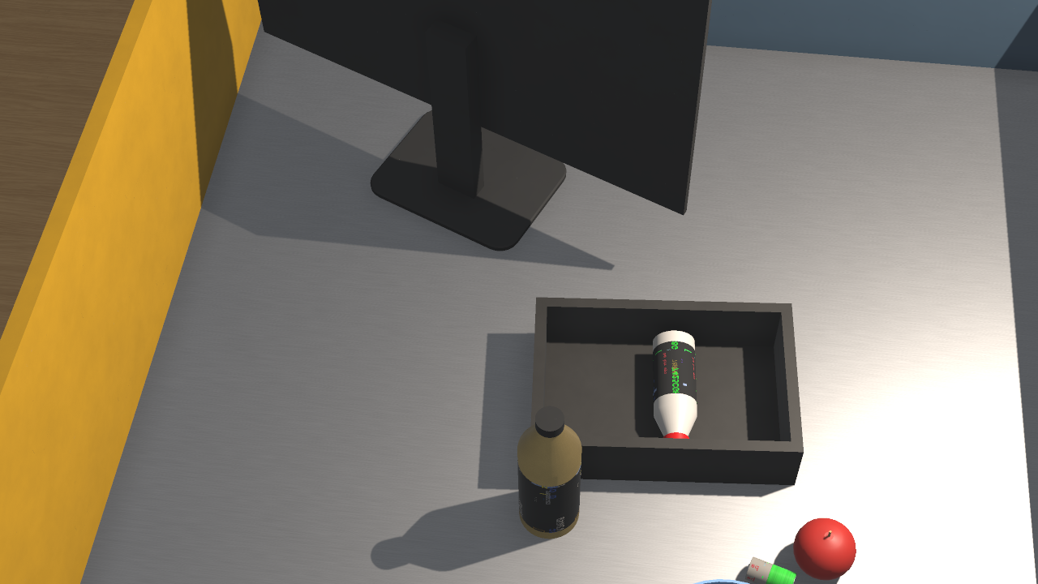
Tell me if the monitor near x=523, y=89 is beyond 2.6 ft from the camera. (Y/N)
Y
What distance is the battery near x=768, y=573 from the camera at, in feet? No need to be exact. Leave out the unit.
5
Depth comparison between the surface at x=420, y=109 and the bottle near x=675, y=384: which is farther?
surface at x=420, y=109
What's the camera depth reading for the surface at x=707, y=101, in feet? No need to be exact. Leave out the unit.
7
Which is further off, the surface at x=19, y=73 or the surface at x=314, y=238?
surface at x=19, y=73
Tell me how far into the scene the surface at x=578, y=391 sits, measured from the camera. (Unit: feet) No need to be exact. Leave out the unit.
6
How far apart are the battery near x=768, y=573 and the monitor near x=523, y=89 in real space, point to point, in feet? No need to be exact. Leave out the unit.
2
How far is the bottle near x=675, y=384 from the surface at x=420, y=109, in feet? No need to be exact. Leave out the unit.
2
